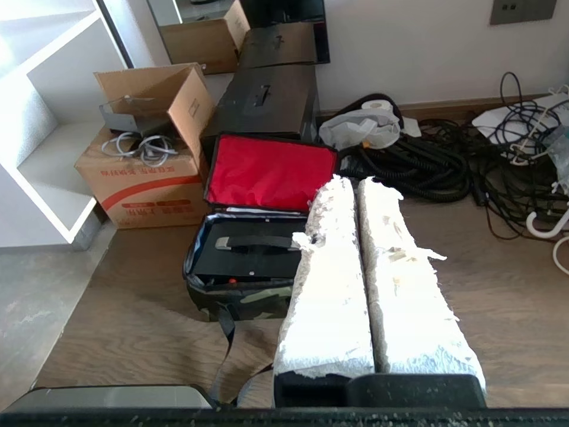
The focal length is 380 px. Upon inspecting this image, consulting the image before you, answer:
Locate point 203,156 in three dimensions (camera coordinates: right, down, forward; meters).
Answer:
(-0.202, -0.142, 0.994)

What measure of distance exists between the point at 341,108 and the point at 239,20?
44.0 centimetres

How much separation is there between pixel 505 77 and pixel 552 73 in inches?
5.86

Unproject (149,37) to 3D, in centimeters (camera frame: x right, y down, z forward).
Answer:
(-41.1, -53.9, 121.7)

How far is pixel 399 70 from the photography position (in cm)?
119.4

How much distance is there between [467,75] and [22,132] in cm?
143.2

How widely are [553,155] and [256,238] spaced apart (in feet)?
2.23

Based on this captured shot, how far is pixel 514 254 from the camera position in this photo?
2.805ft

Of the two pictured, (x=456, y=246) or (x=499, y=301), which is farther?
(x=456, y=246)

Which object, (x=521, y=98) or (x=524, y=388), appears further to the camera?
(x=521, y=98)

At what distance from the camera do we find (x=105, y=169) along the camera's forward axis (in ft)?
3.25

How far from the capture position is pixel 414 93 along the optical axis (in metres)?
1.25

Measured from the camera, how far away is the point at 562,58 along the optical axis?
1106 millimetres

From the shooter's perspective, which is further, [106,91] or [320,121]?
[320,121]

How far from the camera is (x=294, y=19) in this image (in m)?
1.12

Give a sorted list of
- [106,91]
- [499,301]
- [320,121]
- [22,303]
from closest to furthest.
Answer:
[499,301]
[22,303]
[106,91]
[320,121]

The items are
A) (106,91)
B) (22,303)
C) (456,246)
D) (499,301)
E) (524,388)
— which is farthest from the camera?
(106,91)

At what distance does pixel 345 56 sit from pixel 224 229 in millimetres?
685

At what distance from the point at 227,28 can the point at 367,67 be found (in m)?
0.46

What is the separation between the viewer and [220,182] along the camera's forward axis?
93.6cm

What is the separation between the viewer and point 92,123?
55.45 inches

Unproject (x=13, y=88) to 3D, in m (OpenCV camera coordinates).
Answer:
(-0.823, -0.383, 1.257)

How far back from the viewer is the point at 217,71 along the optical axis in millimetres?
1313
